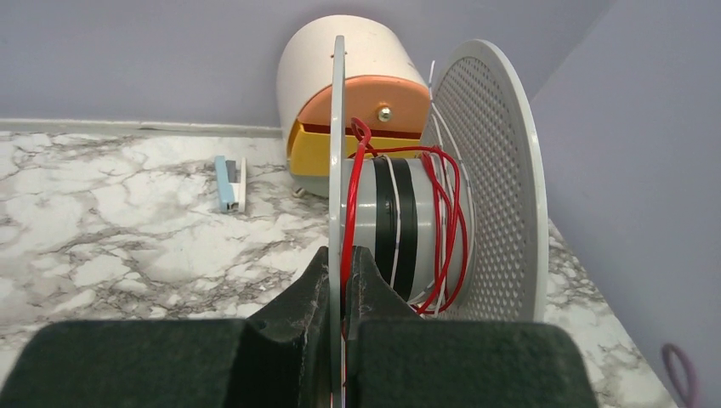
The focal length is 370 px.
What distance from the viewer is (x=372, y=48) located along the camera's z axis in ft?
1.688

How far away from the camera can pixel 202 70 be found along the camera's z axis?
1.925 feet

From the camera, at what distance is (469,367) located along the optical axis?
0.102 feet

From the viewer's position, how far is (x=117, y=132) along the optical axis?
23.62 inches

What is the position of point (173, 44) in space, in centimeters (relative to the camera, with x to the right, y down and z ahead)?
(-28.3, -24.3, 54.1)

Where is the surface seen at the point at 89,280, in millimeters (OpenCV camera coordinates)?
(-340, 90, 451)

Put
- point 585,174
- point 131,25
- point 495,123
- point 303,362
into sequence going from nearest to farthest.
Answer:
point 303,362
point 495,123
point 131,25
point 585,174

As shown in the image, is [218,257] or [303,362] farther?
[218,257]

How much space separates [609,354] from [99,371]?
79.6 cm

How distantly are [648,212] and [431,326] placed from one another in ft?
2.730

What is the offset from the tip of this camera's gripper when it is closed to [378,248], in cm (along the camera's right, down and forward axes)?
(1.4, -0.1, 1.8)

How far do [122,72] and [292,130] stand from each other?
292 millimetres

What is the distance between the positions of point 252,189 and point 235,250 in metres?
0.119

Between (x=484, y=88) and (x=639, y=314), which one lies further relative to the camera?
(x=639, y=314)

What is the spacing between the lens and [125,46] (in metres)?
0.523

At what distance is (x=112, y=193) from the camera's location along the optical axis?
531 millimetres

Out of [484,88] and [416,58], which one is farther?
[416,58]

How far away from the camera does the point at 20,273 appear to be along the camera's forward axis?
433mm

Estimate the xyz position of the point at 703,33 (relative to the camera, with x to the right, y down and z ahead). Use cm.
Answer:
(55.3, -28.4, 59.5)

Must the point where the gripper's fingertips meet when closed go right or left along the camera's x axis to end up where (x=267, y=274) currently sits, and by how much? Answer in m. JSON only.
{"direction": "left", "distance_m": 0.132}

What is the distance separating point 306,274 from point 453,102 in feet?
0.402

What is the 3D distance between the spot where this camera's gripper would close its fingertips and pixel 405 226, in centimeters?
3.3

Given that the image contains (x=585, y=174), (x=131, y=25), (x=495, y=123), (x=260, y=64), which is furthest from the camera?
(x=585, y=174)

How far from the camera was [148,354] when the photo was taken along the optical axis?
0.031m

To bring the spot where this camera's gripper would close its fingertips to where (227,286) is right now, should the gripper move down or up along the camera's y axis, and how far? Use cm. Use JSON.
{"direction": "down", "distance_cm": 8.9}

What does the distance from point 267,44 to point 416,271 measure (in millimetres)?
536

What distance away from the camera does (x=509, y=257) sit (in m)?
0.130
